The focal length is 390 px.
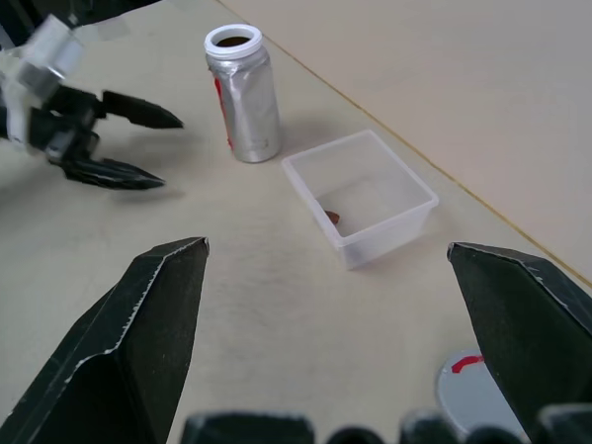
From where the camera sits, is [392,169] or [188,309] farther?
[392,169]

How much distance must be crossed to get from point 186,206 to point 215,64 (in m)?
0.12

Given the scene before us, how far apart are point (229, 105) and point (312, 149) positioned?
0.08m

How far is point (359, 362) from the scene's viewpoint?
0.781ft

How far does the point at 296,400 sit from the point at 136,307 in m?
0.19

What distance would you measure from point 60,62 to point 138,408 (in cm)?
31.6

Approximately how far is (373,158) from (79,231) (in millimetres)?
257

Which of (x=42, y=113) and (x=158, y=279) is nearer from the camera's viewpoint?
(x=158, y=279)

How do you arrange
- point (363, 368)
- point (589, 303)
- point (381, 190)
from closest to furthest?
point (589, 303) → point (363, 368) → point (381, 190)

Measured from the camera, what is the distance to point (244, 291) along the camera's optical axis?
28.1 centimetres

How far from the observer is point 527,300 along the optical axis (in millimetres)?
71

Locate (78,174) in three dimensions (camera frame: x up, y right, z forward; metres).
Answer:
(0.040, -0.182, 0.323)

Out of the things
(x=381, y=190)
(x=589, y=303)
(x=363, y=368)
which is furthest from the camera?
(x=381, y=190)

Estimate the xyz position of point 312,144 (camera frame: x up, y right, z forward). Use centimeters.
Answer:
(7.5, 1.7, 37.5)

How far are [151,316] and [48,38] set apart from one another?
12.33 inches

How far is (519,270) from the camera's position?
0.07 metres

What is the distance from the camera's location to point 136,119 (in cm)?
36.5

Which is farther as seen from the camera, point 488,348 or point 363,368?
point 363,368

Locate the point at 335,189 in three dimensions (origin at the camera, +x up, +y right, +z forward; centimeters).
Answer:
(2.8, 3.4, 33.2)

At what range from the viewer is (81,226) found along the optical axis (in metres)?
0.33

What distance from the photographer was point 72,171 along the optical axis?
0.32 meters

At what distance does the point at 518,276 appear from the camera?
0.07 meters

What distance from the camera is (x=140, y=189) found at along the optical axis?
33.5cm
